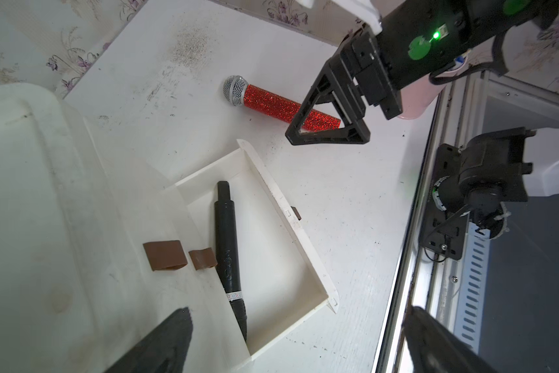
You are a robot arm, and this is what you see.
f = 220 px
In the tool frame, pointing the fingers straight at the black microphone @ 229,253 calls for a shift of 0.10 m to the left and 0.13 m down.
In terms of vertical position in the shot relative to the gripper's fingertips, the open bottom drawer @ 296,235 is further up.
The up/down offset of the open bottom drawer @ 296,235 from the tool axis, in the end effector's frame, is 0.10 m down.
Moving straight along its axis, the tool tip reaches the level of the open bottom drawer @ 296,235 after 0.19 m.
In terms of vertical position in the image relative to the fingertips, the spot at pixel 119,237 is further up.
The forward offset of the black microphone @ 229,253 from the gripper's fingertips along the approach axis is 0.20 m.
